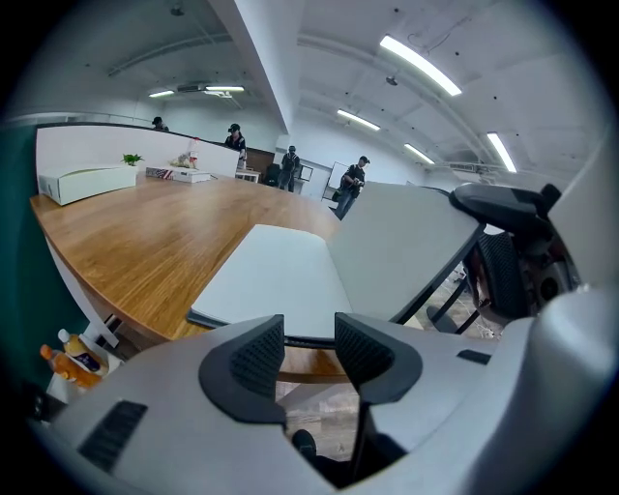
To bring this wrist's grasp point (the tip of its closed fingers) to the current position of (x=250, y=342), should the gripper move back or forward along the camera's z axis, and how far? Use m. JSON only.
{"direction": "back", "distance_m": 0.042}

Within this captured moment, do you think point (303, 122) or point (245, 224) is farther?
point (303, 122)

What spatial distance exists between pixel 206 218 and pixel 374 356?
295 mm

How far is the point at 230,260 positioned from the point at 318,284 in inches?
4.10

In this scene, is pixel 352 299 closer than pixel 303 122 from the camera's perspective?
Yes

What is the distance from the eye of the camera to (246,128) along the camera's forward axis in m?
3.764

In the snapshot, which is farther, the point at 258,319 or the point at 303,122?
the point at 303,122

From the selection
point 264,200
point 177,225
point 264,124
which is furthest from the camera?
point 264,124

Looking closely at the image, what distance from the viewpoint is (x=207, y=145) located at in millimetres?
854

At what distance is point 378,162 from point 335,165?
156.0cm

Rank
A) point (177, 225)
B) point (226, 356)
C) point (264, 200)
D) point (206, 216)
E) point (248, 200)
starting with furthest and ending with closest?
point (264, 200)
point (248, 200)
point (206, 216)
point (177, 225)
point (226, 356)

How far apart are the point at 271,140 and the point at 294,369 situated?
5352 millimetres

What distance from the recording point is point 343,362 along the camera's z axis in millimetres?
91

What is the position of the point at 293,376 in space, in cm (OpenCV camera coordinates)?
(-1.0, 9.0, 7.9)

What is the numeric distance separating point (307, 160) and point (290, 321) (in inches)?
200.39

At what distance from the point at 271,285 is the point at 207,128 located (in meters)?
6.025

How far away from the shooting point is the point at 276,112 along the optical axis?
2518 mm

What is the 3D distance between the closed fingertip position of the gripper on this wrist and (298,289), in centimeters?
4.1

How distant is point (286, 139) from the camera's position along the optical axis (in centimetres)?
405.6

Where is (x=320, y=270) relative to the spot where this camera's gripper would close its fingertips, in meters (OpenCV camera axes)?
(0.008, -0.018, 0.083)

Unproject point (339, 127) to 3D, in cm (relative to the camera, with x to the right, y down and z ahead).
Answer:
(101.9, -378.0, 392.7)

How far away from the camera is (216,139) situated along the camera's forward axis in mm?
3689

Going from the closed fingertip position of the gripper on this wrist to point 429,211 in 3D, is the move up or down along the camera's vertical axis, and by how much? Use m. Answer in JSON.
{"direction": "up", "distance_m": 0.084}

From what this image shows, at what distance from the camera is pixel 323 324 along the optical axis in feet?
0.375

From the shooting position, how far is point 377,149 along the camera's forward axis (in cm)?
421.3

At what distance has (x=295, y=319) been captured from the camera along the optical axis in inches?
4.38

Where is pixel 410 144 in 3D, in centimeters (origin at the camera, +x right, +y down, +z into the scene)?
(302.3, -295.3, 330.8)
